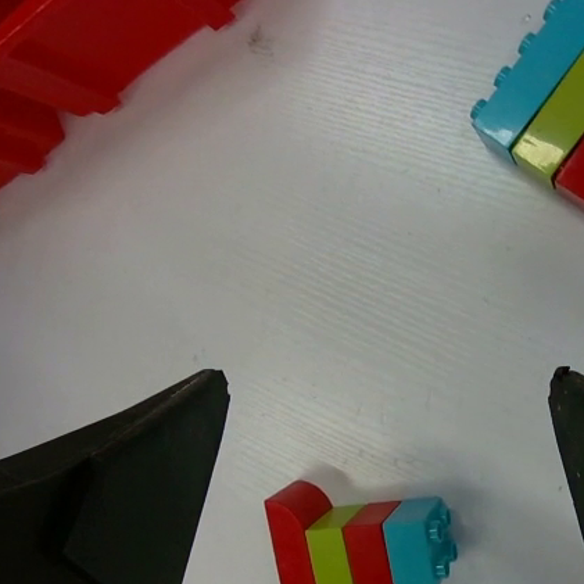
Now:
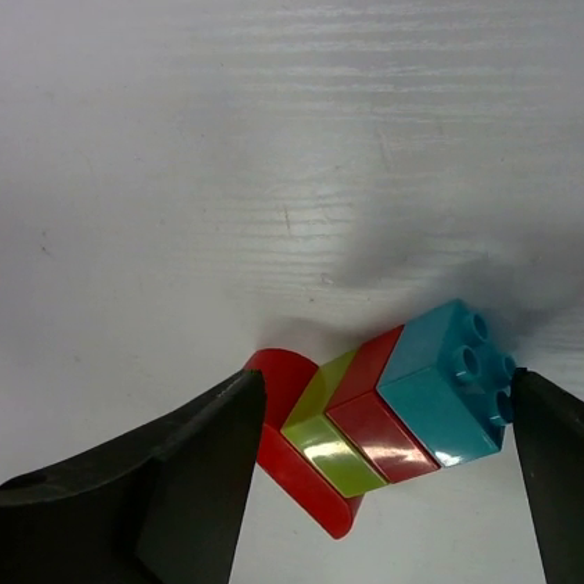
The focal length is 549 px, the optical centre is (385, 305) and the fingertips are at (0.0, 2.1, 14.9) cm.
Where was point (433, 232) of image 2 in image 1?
[437, 453]
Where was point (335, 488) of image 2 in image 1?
out of view
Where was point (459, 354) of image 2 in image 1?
[435, 524]
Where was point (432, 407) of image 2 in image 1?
[405, 547]
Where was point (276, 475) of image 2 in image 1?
[280, 562]
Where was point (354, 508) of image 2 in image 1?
out of view
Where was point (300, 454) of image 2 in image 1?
[307, 552]
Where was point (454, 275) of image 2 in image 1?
[440, 482]
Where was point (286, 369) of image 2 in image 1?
[315, 497]
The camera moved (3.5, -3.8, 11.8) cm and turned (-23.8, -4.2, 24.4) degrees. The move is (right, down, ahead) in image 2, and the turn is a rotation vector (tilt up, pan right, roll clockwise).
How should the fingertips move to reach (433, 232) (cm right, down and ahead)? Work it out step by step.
In image 1: (437, 453)
Lens distortion: small
Corrected for the turn = (437, 453) rotated by (23.8, 4.2, -24.4) degrees = (485, 185)
Shift in x = 485 − 433 = 52 px
Pixels from centre = 485 − 385 = 100 px
Depth = (focal length × move right − pixels from centre × move ahead) / shift = (549 × 3.5 − 100 × 11.8) / 52 = (1921.5 − 1180) / 52 = 741.5 / 52 = 14.3 cm
Right of the camera = (x − centre x) × depth / focal length = (433 − 385) × 14.3 / 549 = 1.3 cm
Down from the camera = (y − centre y) × depth / focal length = (232 − 305) × 14.3 / 549 = -1.9 cm
From the fingertips = (right, down, depth) − fingertips = (1.3, -1.9, 14.3) − (0.0, 2.1, 14.9) = (1.3, -4.0, -0.6) cm
Between the fingers? no
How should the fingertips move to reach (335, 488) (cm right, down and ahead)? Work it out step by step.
In image 1: out of view, so can't triangulate
Estimated depth ≈ 17.5 cm
Right of the camera = (x − centre x) × depth / focal length = (335 − 385) × 17.5 / 549 = -1.6 cm
Down from the camera = (y − centre y) × depth / focal length = (488 − 305) × 17.5 / 549 = 5.8 cm
From the fingertips = (right, down, depth) − fingertips = (-1.6, 5.8, 17.5) − (0.0, 2.1, 14.9) = (-1.6, 3.7, 2.6) cm
Between the fingers? no
